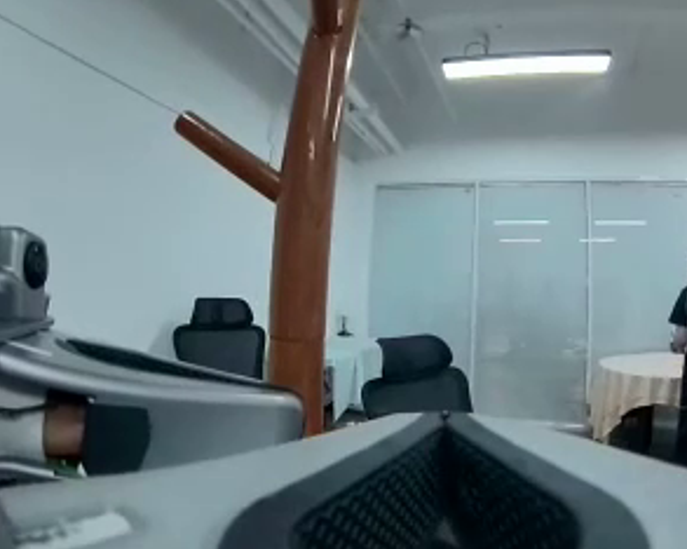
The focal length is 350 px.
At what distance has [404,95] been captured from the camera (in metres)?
3.45

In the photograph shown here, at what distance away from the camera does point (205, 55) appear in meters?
2.08

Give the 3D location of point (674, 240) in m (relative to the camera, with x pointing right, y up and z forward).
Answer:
(3.011, 0.257, 2.335)

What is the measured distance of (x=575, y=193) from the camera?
2.80 meters

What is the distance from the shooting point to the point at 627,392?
5.919ft

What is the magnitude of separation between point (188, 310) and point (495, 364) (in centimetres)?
258.0

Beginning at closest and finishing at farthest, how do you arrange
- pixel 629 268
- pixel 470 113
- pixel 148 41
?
pixel 148 41 < pixel 629 268 < pixel 470 113

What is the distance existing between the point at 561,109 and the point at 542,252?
5.078ft

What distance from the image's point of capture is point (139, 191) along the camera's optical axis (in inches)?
73.99

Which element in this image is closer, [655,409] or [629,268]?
[655,409]

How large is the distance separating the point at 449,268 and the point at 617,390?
1894 mm

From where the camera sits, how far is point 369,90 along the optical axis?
3.46 m

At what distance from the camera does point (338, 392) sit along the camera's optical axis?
2.57 metres

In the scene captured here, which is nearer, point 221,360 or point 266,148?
point 221,360

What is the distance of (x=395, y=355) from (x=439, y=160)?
2760mm

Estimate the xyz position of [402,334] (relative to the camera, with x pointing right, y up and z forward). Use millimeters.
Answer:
(573, -610, 3543)

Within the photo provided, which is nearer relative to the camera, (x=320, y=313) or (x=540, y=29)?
(x=320, y=313)

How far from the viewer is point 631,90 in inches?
98.90

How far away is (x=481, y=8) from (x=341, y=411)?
135.51 inches

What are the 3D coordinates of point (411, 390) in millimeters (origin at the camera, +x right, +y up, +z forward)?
(239, -438, 1293)

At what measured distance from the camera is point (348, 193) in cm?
360.4

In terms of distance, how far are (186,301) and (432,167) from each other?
2.62 metres

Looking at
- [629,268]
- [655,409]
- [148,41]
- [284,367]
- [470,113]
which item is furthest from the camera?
[470,113]
